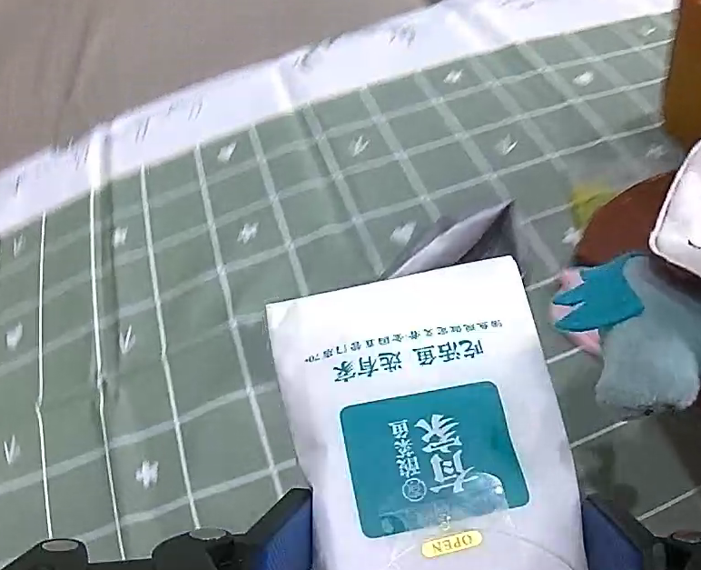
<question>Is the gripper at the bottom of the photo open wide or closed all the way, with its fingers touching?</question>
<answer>The gripper is open, with its fingers spread well apart.</answer>
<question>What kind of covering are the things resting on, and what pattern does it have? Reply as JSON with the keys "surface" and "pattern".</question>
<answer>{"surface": "green cloth with a white border", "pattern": "white grid lines with small white motifs"}</answer>
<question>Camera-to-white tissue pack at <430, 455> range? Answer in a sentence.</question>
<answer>The white tissue pack at <430, 455> appears at a camera distance of 13.8 centimetres.</answer>
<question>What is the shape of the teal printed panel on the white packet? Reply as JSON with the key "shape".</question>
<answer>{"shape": "rounded square"}</answer>
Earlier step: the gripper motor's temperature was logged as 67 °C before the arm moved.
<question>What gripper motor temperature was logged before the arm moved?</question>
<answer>The logged gripper motor temperature was 67 °C.</answer>
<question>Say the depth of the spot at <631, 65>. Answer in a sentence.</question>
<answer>The spot at <631, 65> appears at a camera distance of 49.2 centimetres.</answer>
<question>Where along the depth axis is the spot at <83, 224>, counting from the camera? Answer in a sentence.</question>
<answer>From where the picture was taken, the spot at <83, 224> is about 49.4 centimetres away.</answer>
